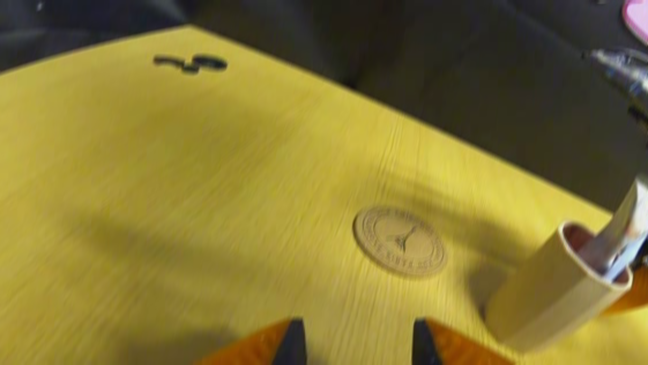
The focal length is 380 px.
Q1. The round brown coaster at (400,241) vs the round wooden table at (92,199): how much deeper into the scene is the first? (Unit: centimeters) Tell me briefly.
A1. Approximately 8.0 centimeters.

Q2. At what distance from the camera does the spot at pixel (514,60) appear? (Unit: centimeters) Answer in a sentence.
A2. It's roughly 45.5 centimeters from the lens.

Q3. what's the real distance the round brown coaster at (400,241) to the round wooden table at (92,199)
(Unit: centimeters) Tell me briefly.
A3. Somewhere around 24.9 centimeters.

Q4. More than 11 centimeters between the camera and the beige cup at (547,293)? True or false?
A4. true

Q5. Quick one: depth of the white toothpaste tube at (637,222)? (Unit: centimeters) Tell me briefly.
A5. 17.5 centimeters.

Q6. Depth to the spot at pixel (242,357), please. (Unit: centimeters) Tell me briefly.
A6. Approximately 11.5 centimeters.

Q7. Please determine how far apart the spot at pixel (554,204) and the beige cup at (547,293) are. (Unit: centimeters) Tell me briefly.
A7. Just about 37.9 centimeters.

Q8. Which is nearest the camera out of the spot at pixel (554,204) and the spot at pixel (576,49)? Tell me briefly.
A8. Closer: the spot at pixel (576,49)

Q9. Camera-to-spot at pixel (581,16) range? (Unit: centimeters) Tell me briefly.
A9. Around 37.0 centimeters.

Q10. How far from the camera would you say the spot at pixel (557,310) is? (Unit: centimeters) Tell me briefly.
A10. Close to 20.2 centimeters.

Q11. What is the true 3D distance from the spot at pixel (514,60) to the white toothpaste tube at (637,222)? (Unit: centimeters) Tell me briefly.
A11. Just about 37.1 centimeters.

